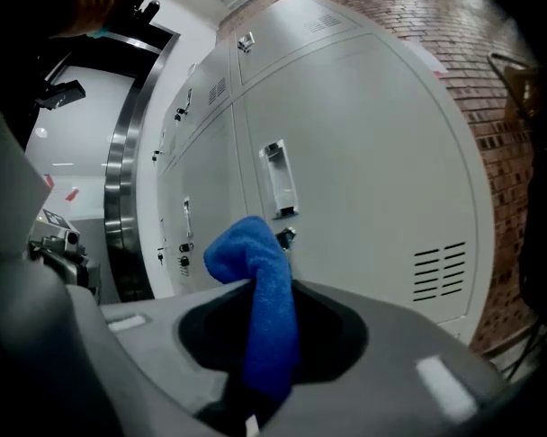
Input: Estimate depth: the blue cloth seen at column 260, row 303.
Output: 8.2 cm
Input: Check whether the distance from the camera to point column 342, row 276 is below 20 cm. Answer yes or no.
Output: Yes
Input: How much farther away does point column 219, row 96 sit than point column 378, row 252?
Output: 12.6 cm
